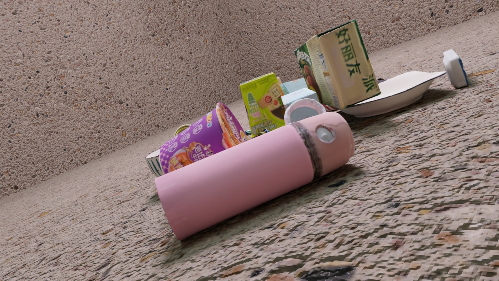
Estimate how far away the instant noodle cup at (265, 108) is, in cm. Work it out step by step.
Opposite edges: (259, 76), (271, 130)
Physical size parallel to the image plane ≈ 12.0 cm
Size in the image = sqrt((271 - 259)^2 + (130 - 76)^2) = 55 px
Focal length ≈ 360 px
Depth = focal length * physical size / size in the image = 360 * 12.0 / 55 = 78.5 cm
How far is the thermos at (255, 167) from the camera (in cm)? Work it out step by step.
Opposite edges: (164, 211), (350, 128)
Physical size parallel to the image plane ≈ 20.9 cm
Size in the image = sqrt((350 - 164)^2 + (211 - 128)^2) = 204 px
Depth = focal length * physical size / size in the image = 360 * 20.9 / 204 = 36.9 cm
